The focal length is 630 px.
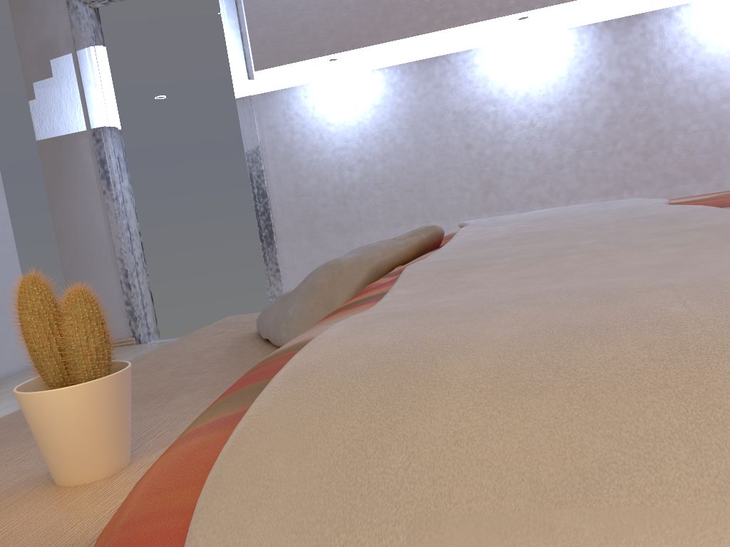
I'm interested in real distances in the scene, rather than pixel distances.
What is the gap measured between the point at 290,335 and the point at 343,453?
1061mm

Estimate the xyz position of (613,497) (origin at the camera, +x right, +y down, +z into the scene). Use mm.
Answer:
(110, 99, 279)

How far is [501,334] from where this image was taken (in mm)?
396

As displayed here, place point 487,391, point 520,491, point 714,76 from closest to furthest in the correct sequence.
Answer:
point 520,491 < point 487,391 < point 714,76

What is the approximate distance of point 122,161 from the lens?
3.80 meters

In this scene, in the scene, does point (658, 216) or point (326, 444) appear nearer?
point (326, 444)

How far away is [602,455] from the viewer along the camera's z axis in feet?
0.97

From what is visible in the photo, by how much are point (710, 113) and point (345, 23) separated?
5.83 feet

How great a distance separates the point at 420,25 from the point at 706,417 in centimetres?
297

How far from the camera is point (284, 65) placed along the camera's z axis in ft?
10.4

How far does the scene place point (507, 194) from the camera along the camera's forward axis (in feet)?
10.6

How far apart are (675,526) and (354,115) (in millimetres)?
3231

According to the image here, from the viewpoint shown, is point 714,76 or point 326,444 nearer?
point 326,444

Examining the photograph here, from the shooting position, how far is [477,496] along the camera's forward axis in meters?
0.30

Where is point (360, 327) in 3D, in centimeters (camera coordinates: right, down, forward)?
(0, 4, 47)

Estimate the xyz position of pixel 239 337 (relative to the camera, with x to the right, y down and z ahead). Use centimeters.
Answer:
(-34, 17, 171)

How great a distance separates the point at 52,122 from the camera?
3.78 meters

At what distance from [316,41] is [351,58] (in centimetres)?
21

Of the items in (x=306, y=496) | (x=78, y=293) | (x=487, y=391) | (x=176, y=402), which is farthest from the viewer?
(x=176, y=402)

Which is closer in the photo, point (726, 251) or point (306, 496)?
point (306, 496)

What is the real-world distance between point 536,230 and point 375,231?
2.24 meters

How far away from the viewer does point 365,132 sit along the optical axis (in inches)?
132

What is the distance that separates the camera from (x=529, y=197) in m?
3.20
